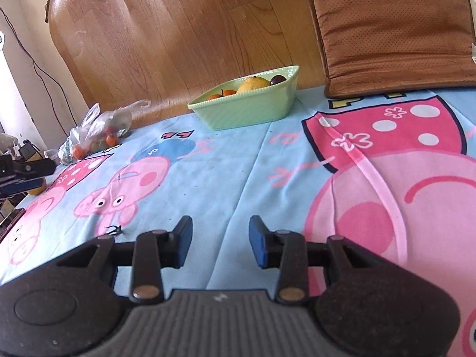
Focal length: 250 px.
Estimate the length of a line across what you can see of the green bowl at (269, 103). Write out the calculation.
Actual size ≈ 15.4 cm
Opposite edges: (194, 112), (295, 90)
Apparent size = √((295 - 194)² + (112 - 90)²) = 103 px
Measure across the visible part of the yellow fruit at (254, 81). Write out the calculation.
Actual size ≈ 4.1 cm
Opposite edges: (239, 86), (266, 79)
Apparent size = √((266 - 239)² + (86 - 79)²) = 28 px
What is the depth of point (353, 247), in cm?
7.7
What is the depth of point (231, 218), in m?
0.194
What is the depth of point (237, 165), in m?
0.262
